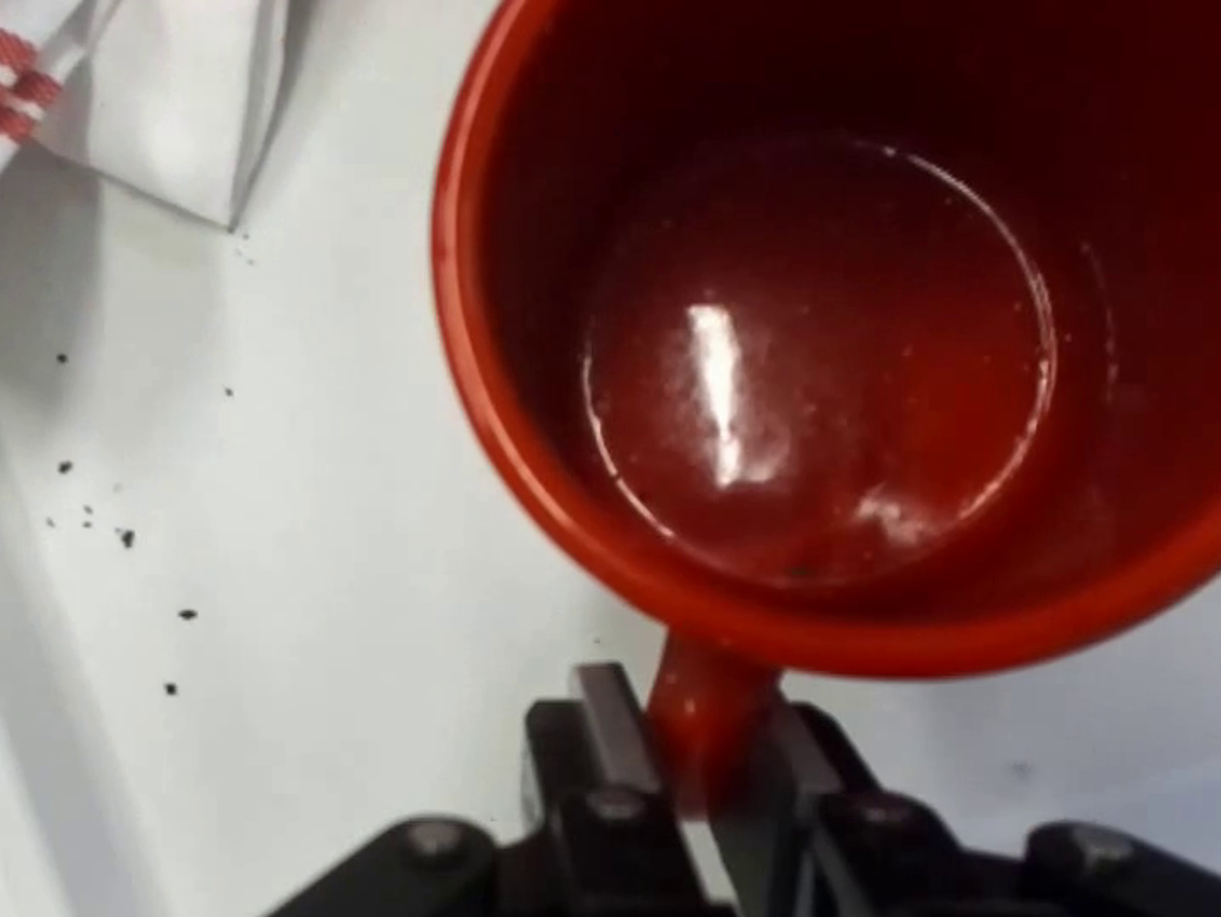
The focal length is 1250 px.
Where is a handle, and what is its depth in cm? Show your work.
Pixel: (713, 695)
Edge pixels: (647, 715), (749, 747)
Size in the image = √((749 - 647)² + (747 - 715)²) = 107 px
Real size ≈ 1.3 cm
Depth = focal length × real size / size in the image = 1250 × 1.3 / 107 = 15.2 cm
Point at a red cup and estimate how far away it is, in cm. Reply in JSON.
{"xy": [926, 271], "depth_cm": 16.3}
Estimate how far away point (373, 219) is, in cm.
27.5
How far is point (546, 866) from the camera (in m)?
0.126
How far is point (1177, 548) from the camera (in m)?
0.115
